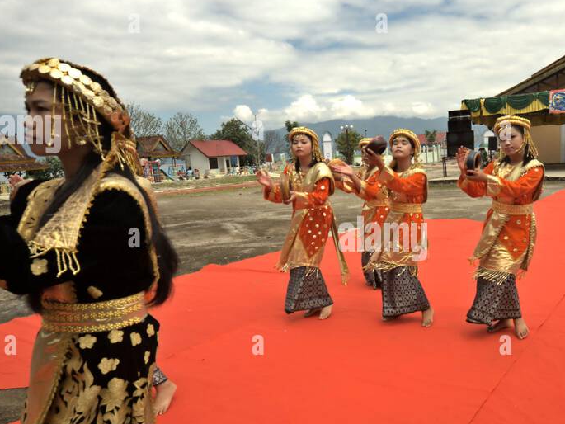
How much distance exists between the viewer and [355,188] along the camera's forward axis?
490cm

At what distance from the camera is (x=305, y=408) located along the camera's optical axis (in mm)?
3084

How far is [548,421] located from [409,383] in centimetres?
97

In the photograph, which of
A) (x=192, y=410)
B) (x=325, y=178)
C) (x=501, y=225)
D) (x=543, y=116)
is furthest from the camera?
(x=543, y=116)

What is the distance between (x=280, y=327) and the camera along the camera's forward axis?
15.6 ft

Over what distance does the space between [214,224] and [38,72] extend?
38.7 ft

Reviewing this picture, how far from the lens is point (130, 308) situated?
175cm

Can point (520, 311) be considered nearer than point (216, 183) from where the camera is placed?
Yes

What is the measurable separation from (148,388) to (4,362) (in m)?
3.20

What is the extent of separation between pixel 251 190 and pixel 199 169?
3308cm

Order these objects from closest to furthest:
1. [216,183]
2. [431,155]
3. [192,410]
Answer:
[192,410] → [216,183] → [431,155]

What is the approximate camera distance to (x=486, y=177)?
12.2ft

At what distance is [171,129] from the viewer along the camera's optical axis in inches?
2519

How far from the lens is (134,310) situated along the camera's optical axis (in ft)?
5.77

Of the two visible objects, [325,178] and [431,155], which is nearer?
[325,178]

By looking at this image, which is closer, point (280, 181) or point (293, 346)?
point (293, 346)

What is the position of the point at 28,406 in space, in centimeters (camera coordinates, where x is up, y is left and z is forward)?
(-62, 79, 173)

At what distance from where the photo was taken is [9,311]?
6327 mm

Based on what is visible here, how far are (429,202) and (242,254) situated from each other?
7.72 m

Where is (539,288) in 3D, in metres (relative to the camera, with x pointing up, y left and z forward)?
(-0.82, -2.80, 5.10)

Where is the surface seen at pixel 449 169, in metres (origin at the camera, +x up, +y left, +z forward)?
(2.69, -10.43, 30.79)

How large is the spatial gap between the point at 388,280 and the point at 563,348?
1.63 metres

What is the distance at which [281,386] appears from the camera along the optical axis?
3453 mm
